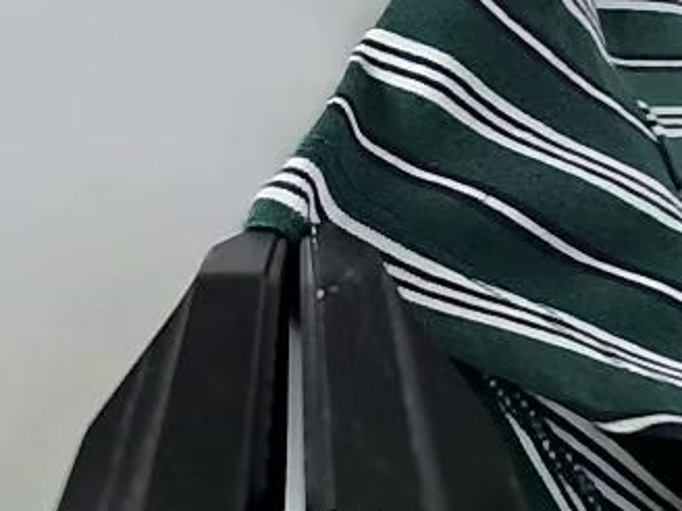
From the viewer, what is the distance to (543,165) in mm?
134

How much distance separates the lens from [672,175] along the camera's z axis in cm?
18.0

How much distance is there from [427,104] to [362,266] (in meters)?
0.06

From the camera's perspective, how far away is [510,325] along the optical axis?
0.12 meters

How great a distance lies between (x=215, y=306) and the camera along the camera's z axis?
0.07 metres

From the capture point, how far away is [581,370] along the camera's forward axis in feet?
0.40

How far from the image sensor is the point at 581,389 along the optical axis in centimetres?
12.0

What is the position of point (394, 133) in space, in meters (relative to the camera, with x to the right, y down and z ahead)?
(0.010, -0.023, 0.120)

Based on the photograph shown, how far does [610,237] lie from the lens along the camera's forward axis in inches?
5.35

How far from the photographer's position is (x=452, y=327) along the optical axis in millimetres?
113

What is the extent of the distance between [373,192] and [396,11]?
0.138ft

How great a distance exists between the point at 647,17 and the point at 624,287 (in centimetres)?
11.3

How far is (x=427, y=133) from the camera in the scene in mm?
123

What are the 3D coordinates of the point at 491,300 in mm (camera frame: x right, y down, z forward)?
(28, 8, 119)

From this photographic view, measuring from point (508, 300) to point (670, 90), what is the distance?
11.6cm

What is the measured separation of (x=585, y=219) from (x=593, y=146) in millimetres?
20

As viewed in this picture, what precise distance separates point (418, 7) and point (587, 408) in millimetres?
86

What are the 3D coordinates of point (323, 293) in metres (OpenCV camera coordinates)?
(-0.002, 0.004, 0.072)
